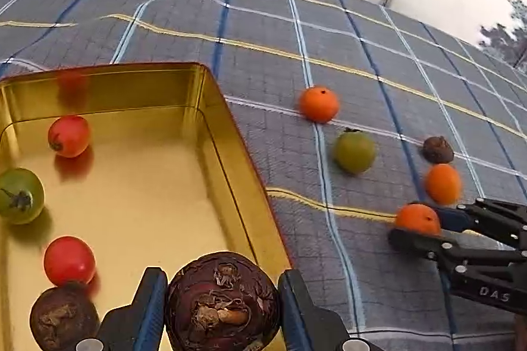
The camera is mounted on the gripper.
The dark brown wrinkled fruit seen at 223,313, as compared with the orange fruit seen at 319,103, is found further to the left in the image.
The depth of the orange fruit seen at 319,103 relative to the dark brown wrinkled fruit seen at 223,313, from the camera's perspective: farther.
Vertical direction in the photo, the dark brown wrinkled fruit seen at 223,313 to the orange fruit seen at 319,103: up.
